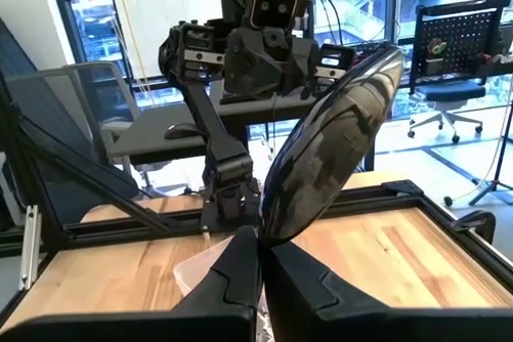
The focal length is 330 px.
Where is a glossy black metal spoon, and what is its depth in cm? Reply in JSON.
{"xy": [329, 141], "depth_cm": 7.9}
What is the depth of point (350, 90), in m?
0.078
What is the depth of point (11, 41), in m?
2.797
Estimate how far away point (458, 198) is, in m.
2.191
